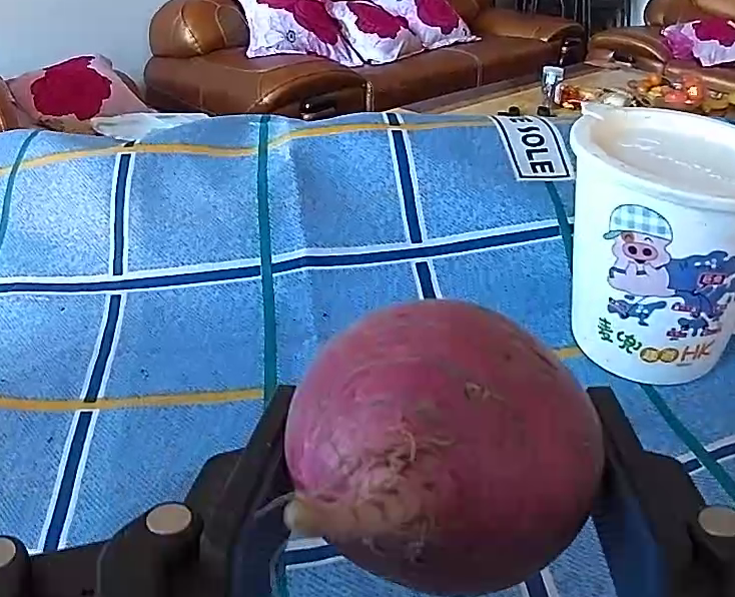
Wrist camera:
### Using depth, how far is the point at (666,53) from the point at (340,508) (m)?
3.311

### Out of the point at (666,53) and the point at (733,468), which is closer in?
point at (733,468)

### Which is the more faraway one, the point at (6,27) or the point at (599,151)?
point at (6,27)

